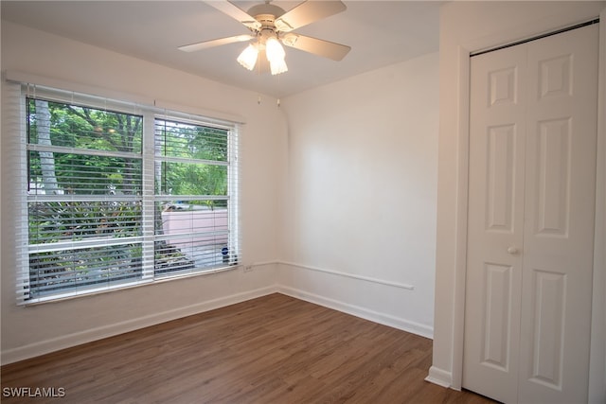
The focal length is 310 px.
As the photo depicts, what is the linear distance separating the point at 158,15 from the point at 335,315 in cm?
322

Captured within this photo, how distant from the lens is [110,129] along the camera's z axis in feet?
9.59

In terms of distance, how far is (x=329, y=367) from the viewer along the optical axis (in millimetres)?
2373

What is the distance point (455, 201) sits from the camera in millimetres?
2115

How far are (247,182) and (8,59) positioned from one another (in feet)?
7.84

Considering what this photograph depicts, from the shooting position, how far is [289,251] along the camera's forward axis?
13.8 feet

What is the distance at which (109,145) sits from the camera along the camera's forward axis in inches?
114

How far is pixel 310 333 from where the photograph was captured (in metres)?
2.97

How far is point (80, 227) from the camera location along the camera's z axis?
273 cm

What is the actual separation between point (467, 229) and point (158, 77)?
3174mm

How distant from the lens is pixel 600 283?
1626 mm

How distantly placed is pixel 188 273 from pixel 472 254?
111 inches

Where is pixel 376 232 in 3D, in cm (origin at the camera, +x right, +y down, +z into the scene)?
(78, 32, 330)

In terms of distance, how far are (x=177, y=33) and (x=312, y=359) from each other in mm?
2875

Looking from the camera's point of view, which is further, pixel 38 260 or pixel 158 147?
pixel 158 147

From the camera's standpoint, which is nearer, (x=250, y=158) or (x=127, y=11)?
(x=127, y=11)

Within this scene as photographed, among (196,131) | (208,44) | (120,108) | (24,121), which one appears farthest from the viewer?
(196,131)

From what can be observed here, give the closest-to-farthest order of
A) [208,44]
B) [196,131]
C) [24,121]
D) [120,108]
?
[208,44] → [24,121] → [120,108] → [196,131]

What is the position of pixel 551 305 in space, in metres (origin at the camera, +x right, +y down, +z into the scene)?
(1.45, 0.60, 1.80)

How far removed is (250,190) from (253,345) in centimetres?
194

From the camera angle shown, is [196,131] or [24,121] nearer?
[24,121]

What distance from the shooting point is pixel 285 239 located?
4.25 m

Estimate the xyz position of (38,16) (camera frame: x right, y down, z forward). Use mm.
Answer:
(-1983, -1390, 2311)
